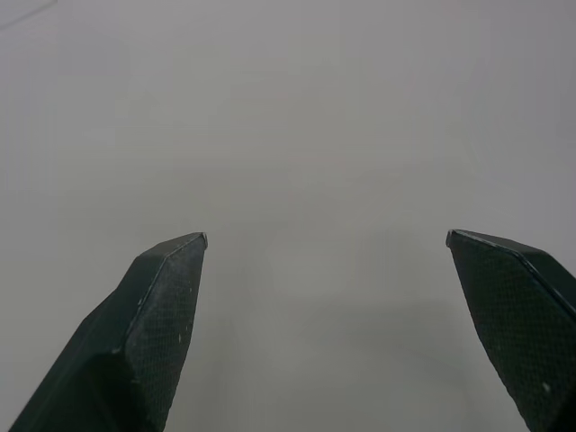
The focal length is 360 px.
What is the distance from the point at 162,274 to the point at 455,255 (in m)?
0.075

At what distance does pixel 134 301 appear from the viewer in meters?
0.062

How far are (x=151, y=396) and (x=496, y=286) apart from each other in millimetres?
74

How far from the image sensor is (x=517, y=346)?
7.1 centimetres

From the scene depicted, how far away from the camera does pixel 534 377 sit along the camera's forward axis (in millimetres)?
66

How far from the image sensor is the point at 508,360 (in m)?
0.074

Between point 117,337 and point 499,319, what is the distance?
7.7 centimetres

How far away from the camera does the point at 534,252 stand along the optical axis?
0.071m

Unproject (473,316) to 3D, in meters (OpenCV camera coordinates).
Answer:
(0.046, 0.025, 0.088)

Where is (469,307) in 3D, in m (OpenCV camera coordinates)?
(0.046, 0.023, 0.090)

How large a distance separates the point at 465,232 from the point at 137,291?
79 mm

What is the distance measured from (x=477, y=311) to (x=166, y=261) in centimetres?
7.4

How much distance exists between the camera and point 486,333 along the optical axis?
0.082 m

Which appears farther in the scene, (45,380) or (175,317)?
(175,317)

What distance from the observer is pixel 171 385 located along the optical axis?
7.1 centimetres

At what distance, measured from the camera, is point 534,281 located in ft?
0.216

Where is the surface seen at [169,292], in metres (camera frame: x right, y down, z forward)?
(-0.024, 0.015, 0.073)

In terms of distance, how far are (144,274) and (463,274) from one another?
78 millimetres

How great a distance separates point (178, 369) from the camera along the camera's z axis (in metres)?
0.075
